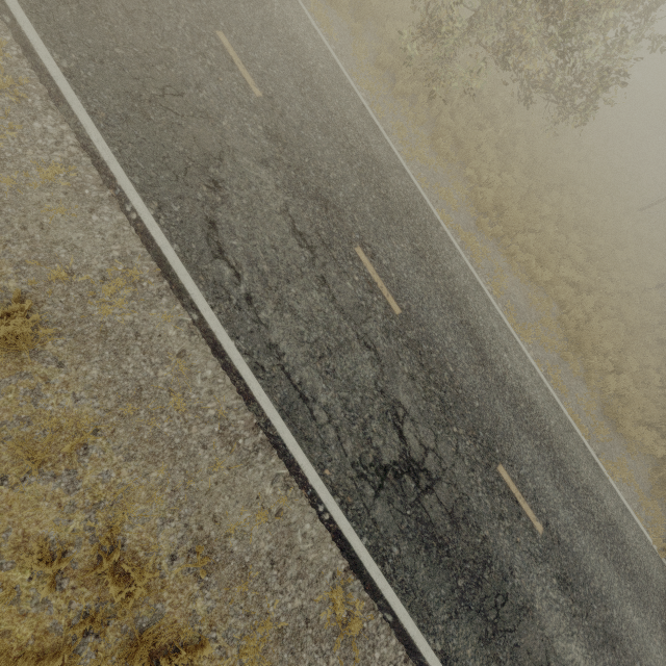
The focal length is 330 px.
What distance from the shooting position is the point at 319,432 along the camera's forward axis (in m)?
5.80

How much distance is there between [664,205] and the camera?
75.6 ft

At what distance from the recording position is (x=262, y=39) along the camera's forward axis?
325 inches

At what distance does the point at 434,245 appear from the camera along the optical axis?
9055 millimetres

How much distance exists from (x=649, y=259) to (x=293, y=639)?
23.1m

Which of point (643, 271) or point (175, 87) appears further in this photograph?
point (643, 271)

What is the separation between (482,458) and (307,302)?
16.8 ft

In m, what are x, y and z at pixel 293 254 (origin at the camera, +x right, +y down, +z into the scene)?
(-0.78, -1.57, 6.64)

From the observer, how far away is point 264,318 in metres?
5.96

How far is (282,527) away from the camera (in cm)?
521

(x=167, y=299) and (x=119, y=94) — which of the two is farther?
(x=119, y=94)

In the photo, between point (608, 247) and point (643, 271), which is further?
point (643, 271)

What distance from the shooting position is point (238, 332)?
5.68 m

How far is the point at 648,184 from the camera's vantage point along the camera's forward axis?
2278cm

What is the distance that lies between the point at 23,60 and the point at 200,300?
4.94 m

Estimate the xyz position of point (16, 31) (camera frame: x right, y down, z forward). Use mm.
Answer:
(-5297, -5036, 5566)

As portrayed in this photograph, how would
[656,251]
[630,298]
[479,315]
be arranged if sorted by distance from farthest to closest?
[656,251] > [630,298] > [479,315]

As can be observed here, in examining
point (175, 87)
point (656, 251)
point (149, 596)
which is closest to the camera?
point (149, 596)

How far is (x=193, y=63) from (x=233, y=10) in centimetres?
251

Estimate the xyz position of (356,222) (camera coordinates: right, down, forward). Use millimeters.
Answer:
(547, -2587, 7773)

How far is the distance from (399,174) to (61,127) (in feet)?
24.6

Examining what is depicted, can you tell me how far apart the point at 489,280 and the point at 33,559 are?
11.2 meters

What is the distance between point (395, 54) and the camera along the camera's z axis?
11.5 metres
